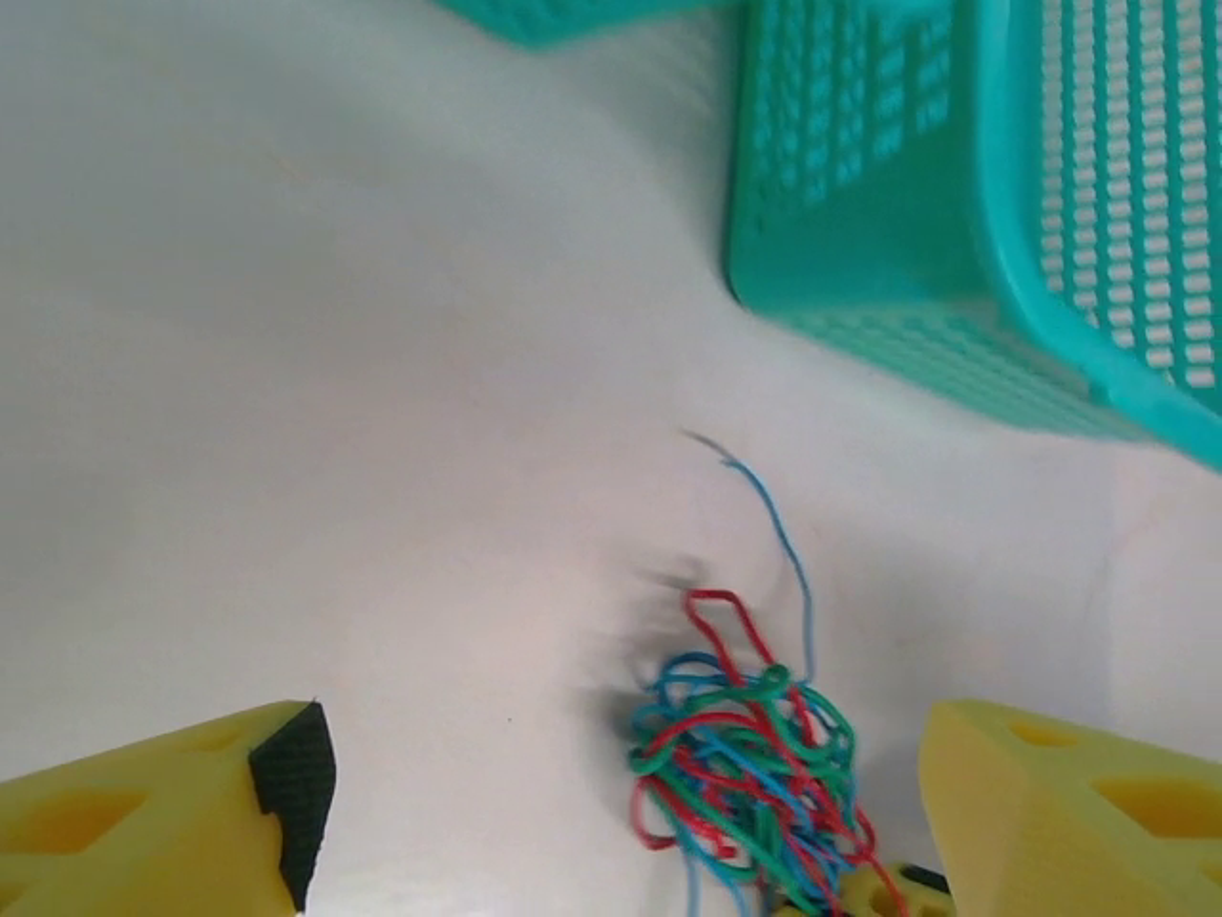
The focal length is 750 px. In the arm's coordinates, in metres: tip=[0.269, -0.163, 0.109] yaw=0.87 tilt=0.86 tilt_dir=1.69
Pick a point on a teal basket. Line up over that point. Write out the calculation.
Teal basket: at (898, 191)
Where the gripper would land: (362, 663)
Error right in the image ≈ 0.093 m
Error up in the image ≈ 0.107 m
Image right, in the arm's axes = (cos(yaw), sin(yaw)) = (cos(0.87), sin(0.87)) = (0.645, 0.764)
Image up, in the arm's axes = (-sin(yaw), cos(yaw)) = (-0.764, 0.645)
Move = error right · image right + error up · image up = 0.093 · (0.645, 0.764) + 0.107 · (-0.764, 0.645) = (-0.022, 0.140) m
Target = tip + move = (0.269, -0.163) + (-0.022, 0.140) = (0.247, -0.023) m
Distance to move = √((-0.022)² + 0.140²) = 0.142 m
Lined up before moving (within 0.02 m)? 0.142 ≥ 0.02, so no
